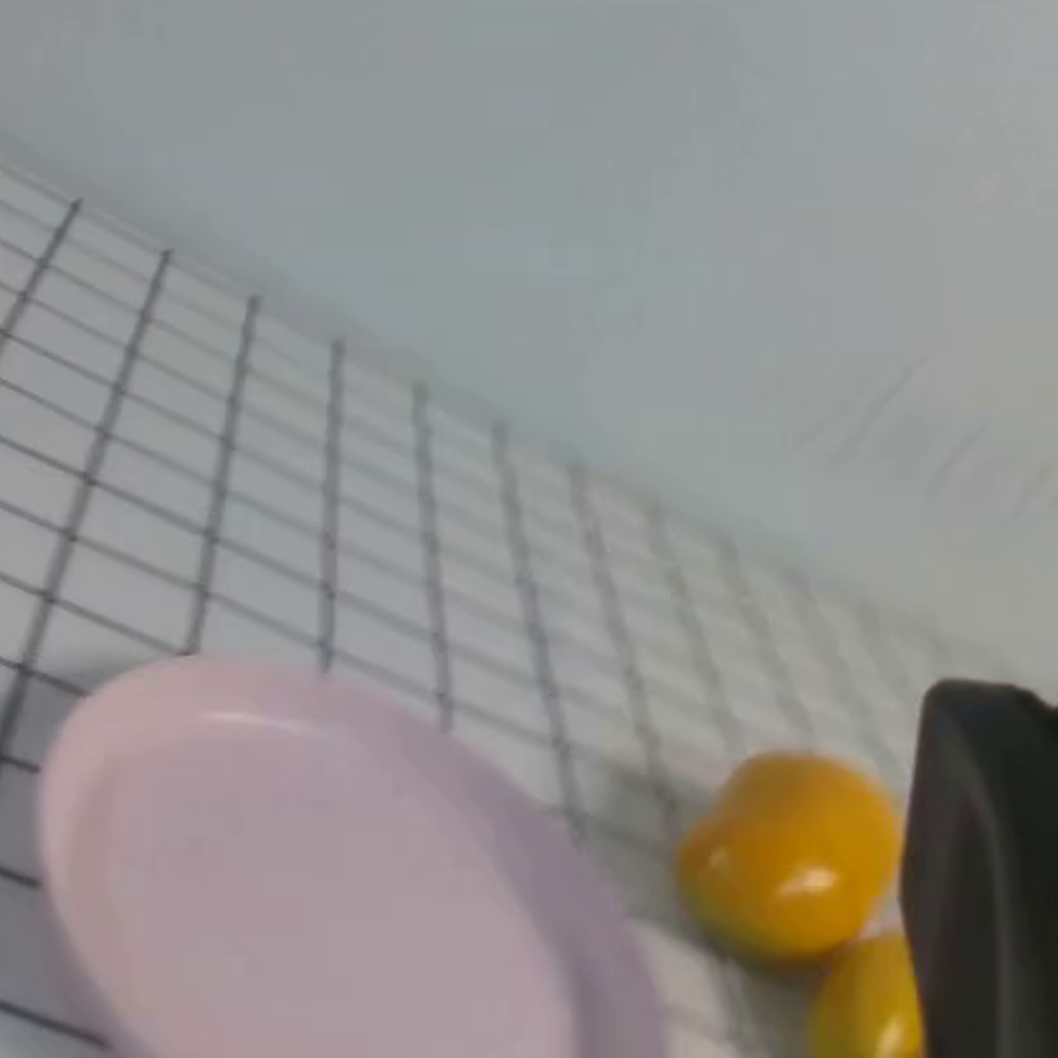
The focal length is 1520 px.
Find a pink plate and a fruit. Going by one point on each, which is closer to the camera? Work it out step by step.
Pink plate: pixel (292, 874), depth ≈ 42.9 cm
Fruit: pixel (785, 869), depth ≈ 50.4 cm
Comparison: 42.9 < 50.4
Closer: pink plate
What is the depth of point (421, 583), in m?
0.619
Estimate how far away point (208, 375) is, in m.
0.668
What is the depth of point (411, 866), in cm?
45.9
